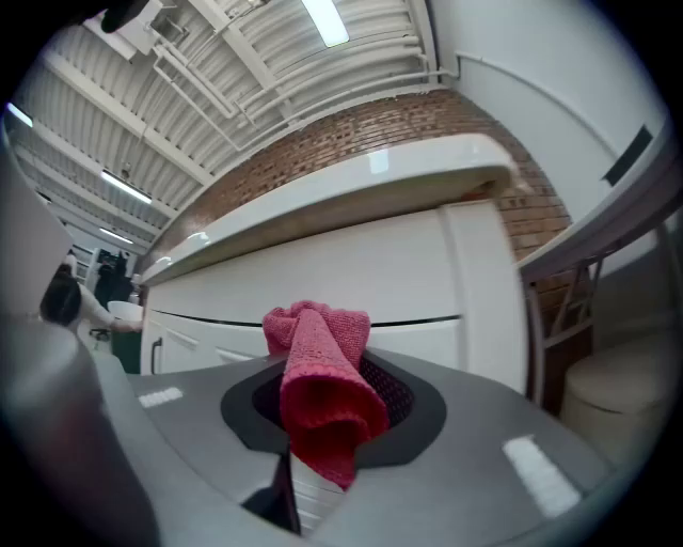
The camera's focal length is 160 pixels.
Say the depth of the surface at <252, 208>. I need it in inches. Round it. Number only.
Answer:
7
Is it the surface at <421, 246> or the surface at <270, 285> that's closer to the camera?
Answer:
surface at <421, 246>
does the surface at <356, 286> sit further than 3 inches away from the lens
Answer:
Yep
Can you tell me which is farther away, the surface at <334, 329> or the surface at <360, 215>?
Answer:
surface at <360, 215>
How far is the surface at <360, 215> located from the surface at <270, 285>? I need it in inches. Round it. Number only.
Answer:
5
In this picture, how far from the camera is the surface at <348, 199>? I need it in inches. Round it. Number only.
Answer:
5
